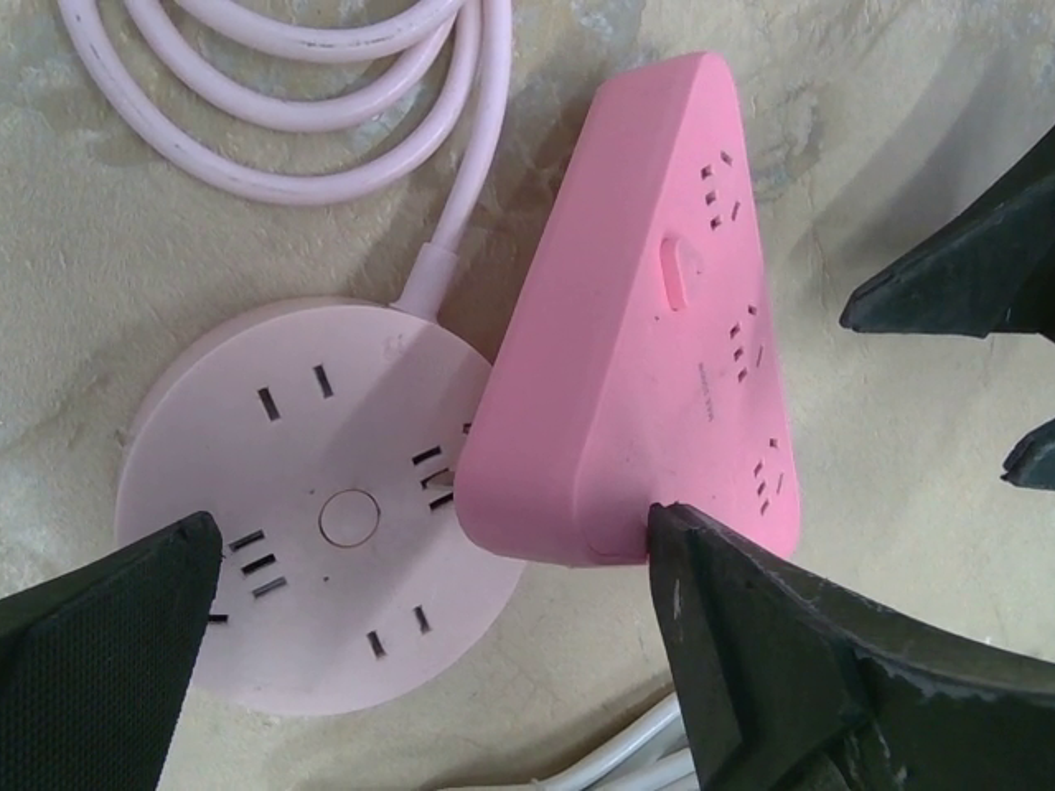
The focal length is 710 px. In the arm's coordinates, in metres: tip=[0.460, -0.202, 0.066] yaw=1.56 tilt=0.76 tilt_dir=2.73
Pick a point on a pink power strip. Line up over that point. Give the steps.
Pink power strip: pixel (632, 404)
Where the gripper would land: (443, 517)
Offset right in the picture ≈ 0.037 m
Offset up in the picture ≈ 0.024 m
Picture right, in the arm's axes = (cos(yaw), sin(yaw)) = (cos(1.56), sin(1.56)) = (0.011, 1.000)
Picture up, in the arm's axes = (-sin(yaw), cos(yaw)) = (-1.000, 0.011)
Move = offset right × picture right + offset up × picture up = 0.037 × (0.011, 1.000) + 0.024 × (-1.000, 0.011) = (-0.024, 0.037) m
Goal = tip + move = (0.460, -0.202) + (-0.024, 0.037) = (0.436, -0.165) m
Length of the move = √((-0.024)² + 0.037²) = 0.044 m
Lined up before the move (within 0.02 m)? 0.044 ≥ 0.02, so no
